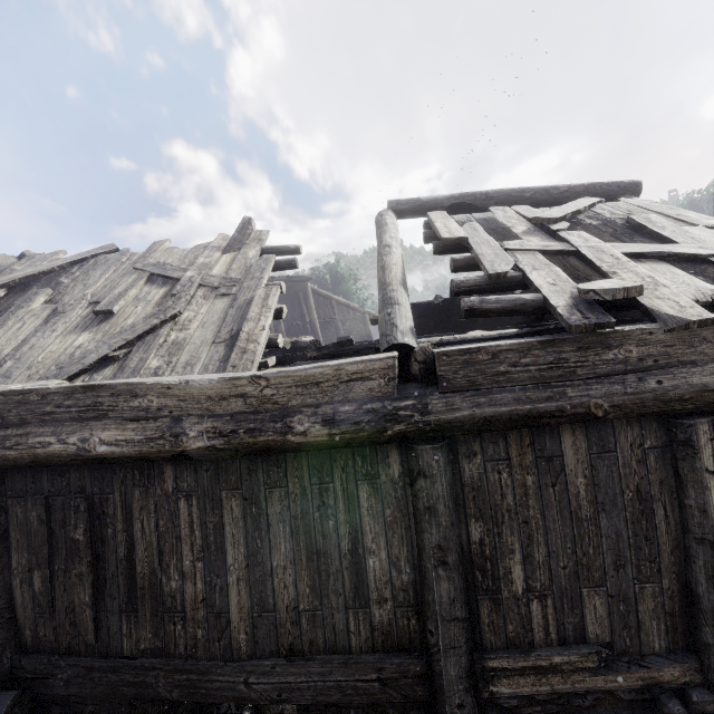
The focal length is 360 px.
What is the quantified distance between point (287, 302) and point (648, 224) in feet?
68.8

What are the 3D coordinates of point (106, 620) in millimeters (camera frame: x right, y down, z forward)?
(-2656, 2797, 3785)

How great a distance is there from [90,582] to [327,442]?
116 inches

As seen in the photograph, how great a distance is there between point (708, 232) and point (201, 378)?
6657 millimetres

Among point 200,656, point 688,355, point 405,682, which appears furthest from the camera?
point 200,656

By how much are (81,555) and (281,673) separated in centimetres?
239

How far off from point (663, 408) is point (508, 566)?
200 cm

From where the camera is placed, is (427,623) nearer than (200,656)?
Yes

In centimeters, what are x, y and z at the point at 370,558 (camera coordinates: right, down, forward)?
(14, 198, 350)

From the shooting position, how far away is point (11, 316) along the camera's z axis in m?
6.23

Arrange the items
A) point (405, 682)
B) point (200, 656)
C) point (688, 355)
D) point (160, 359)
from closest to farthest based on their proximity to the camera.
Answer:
point (688, 355) → point (405, 682) → point (200, 656) → point (160, 359)

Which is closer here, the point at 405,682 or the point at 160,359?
the point at 405,682

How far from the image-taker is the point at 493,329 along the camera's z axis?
9.59 metres

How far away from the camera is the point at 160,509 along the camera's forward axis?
3752 mm

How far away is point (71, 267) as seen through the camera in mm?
7676

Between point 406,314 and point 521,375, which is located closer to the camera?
point 521,375

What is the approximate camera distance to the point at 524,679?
3334 millimetres

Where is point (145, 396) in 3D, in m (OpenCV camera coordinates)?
(-2.22, 0.42, 3.74)

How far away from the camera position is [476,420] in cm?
333

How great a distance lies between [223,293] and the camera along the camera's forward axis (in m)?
6.16

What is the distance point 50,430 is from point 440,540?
4118 millimetres

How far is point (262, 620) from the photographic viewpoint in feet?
11.9

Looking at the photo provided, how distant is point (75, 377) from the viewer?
4973mm
